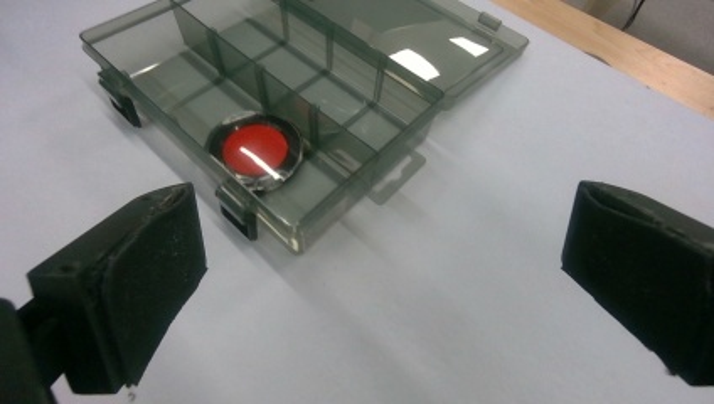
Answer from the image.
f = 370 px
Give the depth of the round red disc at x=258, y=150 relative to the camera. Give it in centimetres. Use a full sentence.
From the lens, the round red disc at x=258, y=150 is about 23.2 centimetres away.
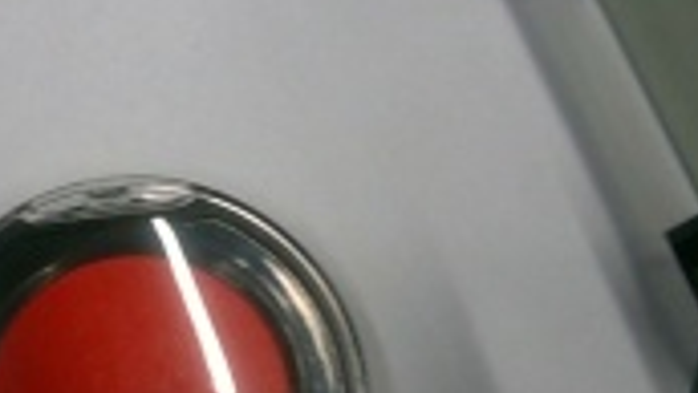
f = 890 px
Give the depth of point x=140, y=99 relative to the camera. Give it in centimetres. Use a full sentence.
From the lens, point x=140, y=99 is about 13.2 centimetres away.
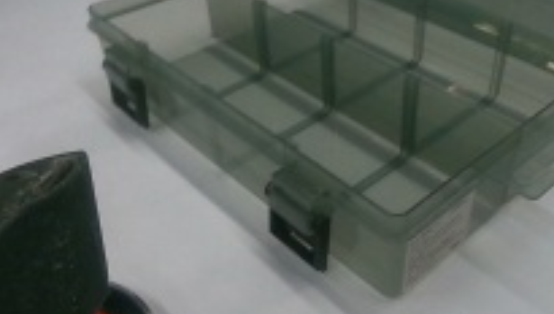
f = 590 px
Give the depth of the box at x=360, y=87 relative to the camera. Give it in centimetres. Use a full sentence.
From the lens, the box at x=360, y=87 is about 25.3 centimetres away.
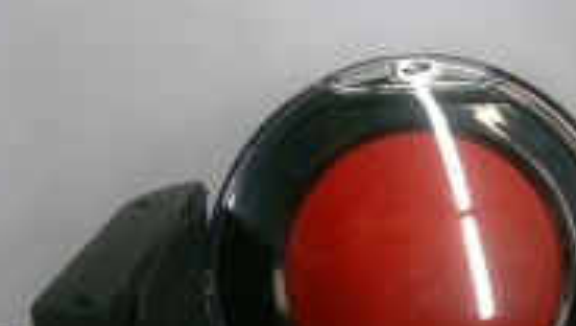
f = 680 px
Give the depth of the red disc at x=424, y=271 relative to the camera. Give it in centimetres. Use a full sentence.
From the lens, the red disc at x=424, y=271 is about 8.1 centimetres away.
